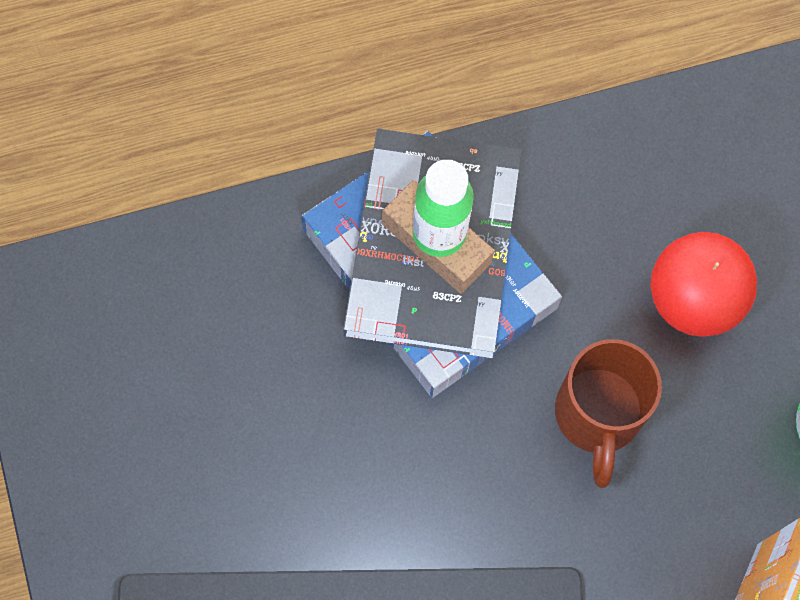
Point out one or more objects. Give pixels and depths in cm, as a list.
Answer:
- mug (608, 398): 122.4 cm

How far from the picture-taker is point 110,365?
122.6 cm

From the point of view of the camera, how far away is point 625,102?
1312 millimetres

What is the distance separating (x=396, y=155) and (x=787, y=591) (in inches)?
18.30

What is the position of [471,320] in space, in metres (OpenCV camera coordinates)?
(0.056, 0.016, 1.190)

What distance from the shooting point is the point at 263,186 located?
1.278 meters

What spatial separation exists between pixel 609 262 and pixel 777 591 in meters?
0.335

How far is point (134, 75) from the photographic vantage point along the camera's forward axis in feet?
7.554

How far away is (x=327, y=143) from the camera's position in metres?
2.276

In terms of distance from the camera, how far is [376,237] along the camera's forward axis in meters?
1.210

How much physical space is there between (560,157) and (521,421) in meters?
0.236

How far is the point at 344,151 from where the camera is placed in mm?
2273

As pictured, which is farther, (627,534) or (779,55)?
(779,55)

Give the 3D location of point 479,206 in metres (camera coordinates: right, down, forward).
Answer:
(0.064, -0.076, 1.221)

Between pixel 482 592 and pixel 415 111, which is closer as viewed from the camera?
pixel 482 592

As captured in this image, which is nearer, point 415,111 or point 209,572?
point 209,572

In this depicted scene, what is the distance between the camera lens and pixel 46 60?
2.306 meters

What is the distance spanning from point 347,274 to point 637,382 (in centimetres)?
24.8
